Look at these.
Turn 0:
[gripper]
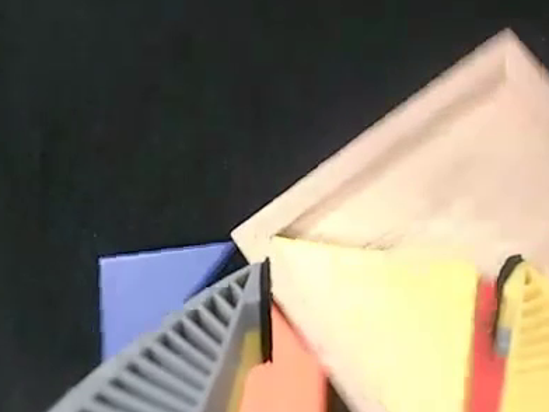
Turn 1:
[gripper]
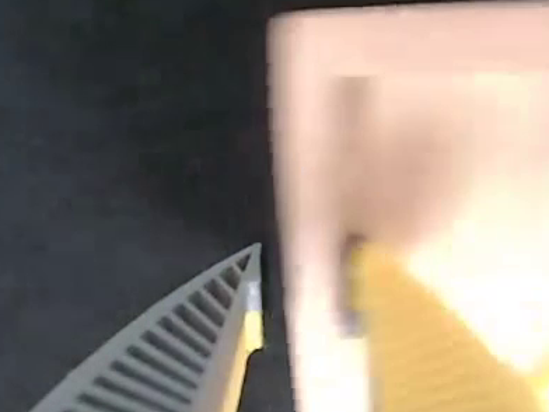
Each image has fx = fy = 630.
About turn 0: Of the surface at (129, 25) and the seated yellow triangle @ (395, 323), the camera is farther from the surface at (129, 25).
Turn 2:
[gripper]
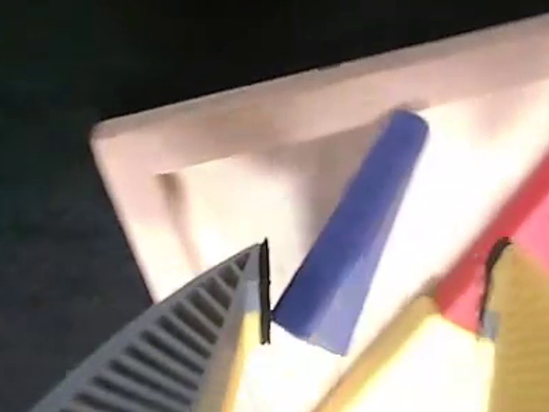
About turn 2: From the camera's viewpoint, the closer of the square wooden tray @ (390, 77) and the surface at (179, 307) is the surface at (179, 307).
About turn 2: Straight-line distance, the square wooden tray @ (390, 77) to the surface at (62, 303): 9.6 cm.
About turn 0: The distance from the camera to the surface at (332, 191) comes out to 22.8 cm.
